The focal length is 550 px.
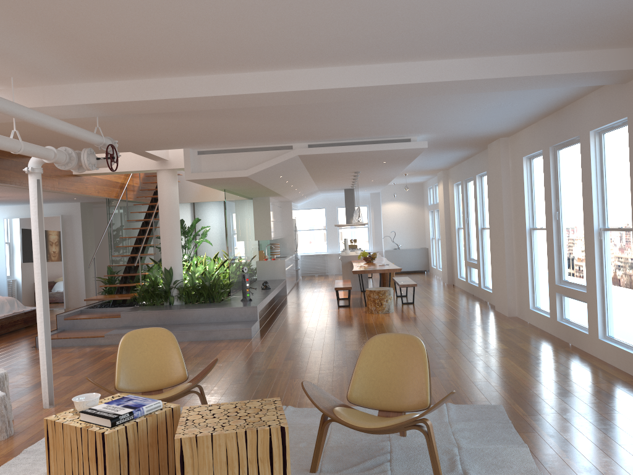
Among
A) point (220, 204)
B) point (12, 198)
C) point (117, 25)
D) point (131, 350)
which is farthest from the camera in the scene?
point (220, 204)

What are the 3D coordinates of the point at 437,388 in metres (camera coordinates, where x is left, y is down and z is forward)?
(-1.09, 1.35, 4.90)

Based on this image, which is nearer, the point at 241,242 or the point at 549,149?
the point at 549,149

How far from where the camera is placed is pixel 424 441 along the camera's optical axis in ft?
12.2

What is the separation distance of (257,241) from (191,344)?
18.9 ft

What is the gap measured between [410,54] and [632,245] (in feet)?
9.00

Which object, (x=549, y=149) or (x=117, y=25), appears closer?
(x=117, y=25)

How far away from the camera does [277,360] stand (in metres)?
6.29

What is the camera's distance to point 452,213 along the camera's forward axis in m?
12.6

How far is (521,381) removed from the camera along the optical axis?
196 inches

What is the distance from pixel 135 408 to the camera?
296 centimetres

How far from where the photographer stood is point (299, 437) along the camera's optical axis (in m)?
3.91

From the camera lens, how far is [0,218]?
1234cm

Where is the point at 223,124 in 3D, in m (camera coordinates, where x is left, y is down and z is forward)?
(1.05, -1.27, 6.16)

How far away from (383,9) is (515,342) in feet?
15.2

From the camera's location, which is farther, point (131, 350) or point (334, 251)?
point (334, 251)

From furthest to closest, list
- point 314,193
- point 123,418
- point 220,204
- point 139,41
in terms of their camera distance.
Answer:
point 314,193, point 220,204, point 139,41, point 123,418

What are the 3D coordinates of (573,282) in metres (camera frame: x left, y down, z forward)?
(-2.98, 0.52, 6.34)

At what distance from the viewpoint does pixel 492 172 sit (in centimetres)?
877

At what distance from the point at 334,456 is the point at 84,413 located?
1564mm

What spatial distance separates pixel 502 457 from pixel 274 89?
3188 mm

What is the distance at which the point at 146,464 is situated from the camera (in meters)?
2.92

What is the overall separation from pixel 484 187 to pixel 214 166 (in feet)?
16.9
